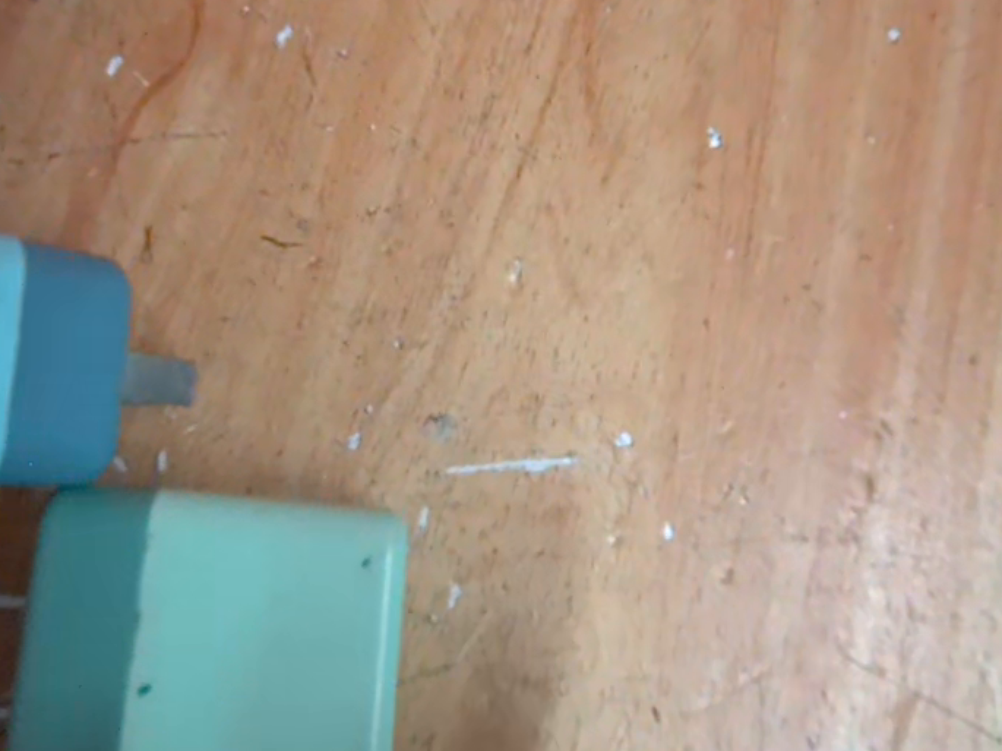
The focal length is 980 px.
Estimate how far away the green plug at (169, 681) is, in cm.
11.6
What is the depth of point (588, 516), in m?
0.155
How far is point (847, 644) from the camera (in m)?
0.156
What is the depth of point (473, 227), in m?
0.161
